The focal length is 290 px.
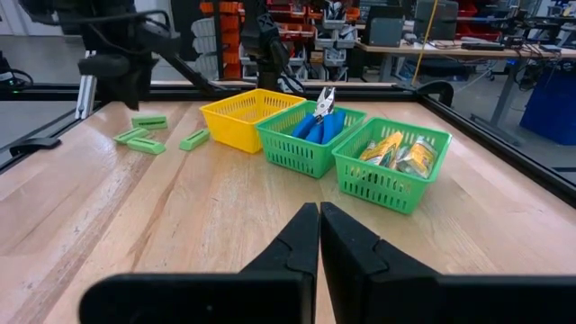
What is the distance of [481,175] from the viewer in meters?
0.41

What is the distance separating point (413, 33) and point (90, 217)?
2877mm

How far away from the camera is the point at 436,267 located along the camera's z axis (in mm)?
265

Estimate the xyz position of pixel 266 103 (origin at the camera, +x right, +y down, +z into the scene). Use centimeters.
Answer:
(-4.4, -11.7, 55.8)

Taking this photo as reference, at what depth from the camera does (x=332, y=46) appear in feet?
6.74

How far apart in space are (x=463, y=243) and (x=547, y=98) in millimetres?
3229

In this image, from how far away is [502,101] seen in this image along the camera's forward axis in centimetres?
271.3

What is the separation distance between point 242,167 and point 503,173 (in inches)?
14.90

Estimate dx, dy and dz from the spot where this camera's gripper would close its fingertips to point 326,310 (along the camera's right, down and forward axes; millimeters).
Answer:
(18, 95, 117)

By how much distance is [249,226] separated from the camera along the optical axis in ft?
1.01

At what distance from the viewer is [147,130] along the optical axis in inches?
19.88

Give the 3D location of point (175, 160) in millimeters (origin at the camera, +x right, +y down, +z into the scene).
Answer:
(-168, -6, 428)

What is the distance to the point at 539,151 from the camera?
2.42 m

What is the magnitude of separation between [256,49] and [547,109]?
3.15 m

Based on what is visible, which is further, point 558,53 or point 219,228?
point 558,53

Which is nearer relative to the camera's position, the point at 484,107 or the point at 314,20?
the point at 314,20

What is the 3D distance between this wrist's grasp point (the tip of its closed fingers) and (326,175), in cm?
29.5

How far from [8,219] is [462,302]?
1.394ft

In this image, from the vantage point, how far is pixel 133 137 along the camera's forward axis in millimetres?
482

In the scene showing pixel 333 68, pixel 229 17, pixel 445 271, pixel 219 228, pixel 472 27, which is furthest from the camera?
pixel 472 27

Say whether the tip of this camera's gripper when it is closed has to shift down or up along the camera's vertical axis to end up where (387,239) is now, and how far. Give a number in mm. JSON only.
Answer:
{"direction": "down", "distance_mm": 58}

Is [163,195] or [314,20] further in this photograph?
[314,20]

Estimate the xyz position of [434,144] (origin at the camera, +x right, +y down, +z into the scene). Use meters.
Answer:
(0.198, -0.027, 0.398)

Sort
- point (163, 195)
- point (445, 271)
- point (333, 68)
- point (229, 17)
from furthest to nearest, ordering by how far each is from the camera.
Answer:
point (229, 17) > point (333, 68) > point (163, 195) > point (445, 271)

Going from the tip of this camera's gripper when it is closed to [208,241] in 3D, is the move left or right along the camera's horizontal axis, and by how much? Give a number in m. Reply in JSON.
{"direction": "left", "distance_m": 0.091}

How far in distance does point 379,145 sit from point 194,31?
2.66m

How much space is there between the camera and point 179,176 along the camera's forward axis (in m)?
0.39
